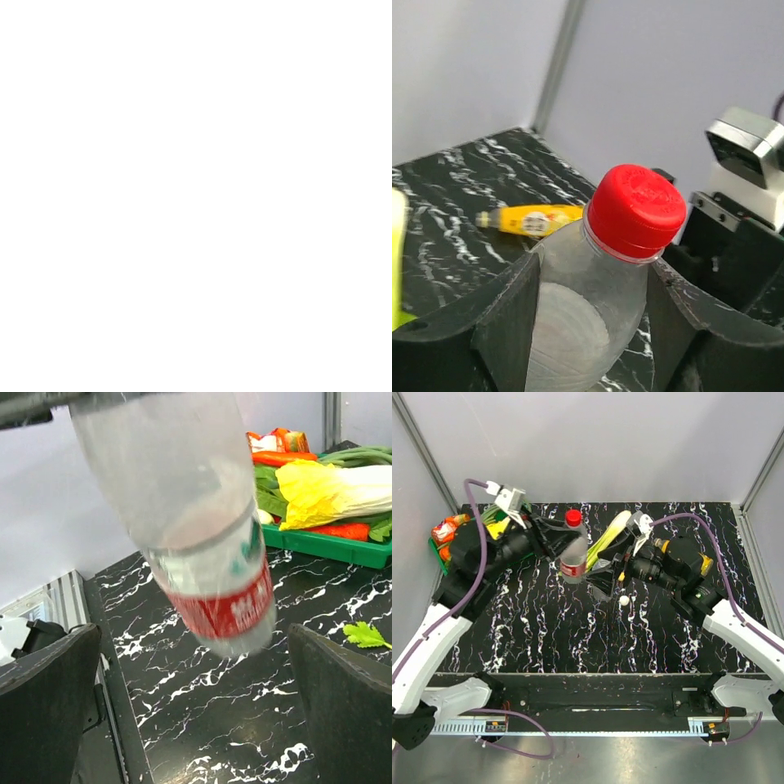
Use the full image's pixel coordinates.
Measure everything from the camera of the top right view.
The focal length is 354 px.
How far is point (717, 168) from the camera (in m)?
0.247
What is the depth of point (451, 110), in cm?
75.2
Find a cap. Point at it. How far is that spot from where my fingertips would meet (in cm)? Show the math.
Where the fingertips would meet: at (590, 262), depth: about 14.9 cm
Cap: at (636, 210), depth: about 11.3 cm
Ahead = object depth - fingertip depth = 11.3 - 14.9 = -3.6 cm
Right of the fingertips: about 1.5 cm
Down from the fingertips: about -2.1 cm
Total distance = sqrt(ahead^2 + right^2 + down^2) = sqrt((-3.6)^2 + 1.5^2 + (-2.1)^2) = 4.4 cm
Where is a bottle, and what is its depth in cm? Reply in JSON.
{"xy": [575, 340], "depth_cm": 14.3}
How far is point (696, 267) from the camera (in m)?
0.260
